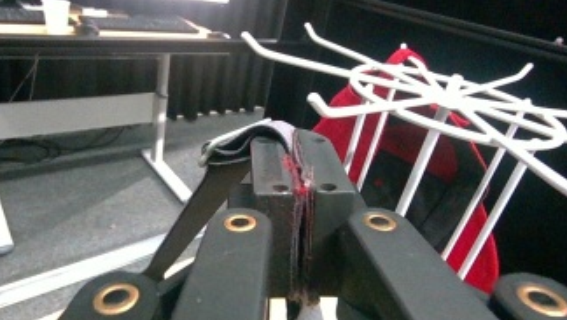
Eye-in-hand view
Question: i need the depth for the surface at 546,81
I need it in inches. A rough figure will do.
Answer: The surface at 546,81 has a depth from the camera of 41 inches.

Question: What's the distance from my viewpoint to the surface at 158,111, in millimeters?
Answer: The depth of the surface at 158,111 is 1791 millimeters.

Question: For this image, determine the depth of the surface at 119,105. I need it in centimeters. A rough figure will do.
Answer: Along the camera's viewing axis, the surface at 119,105 is 169 centimeters out.

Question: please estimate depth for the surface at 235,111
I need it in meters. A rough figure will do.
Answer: The range from the camera to the surface at 235,111 is 2.77 meters.

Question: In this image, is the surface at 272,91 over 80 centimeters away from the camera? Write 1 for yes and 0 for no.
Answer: 1

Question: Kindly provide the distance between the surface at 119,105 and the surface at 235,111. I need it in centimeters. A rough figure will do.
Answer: In the real scene, the surface at 119,105 and the surface at 235,111 are separated by 116 centimeters, point to point.

